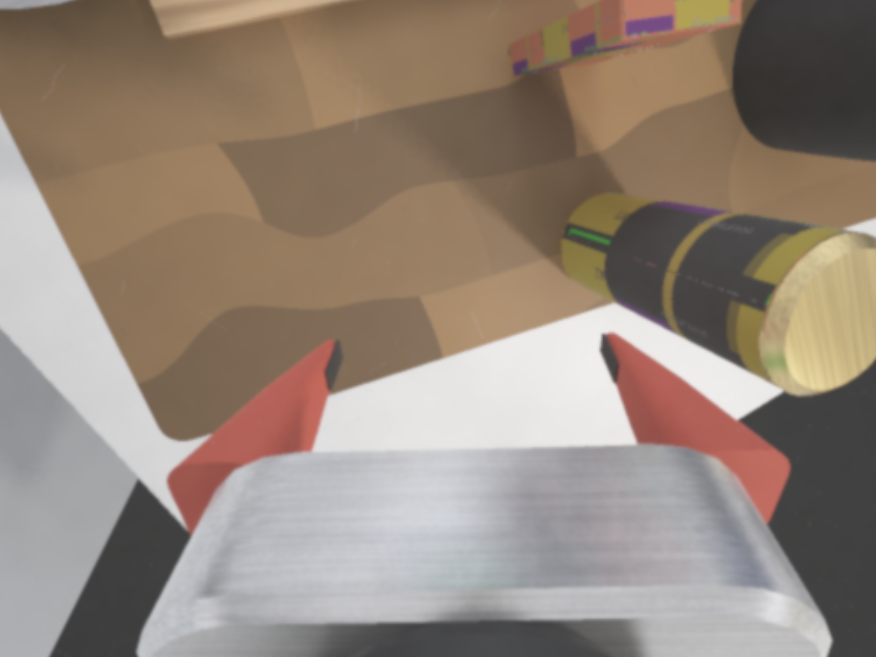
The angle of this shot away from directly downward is 25°.
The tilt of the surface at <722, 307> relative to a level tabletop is 90°.
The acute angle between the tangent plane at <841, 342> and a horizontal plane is 0°.
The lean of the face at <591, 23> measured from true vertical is 0°.
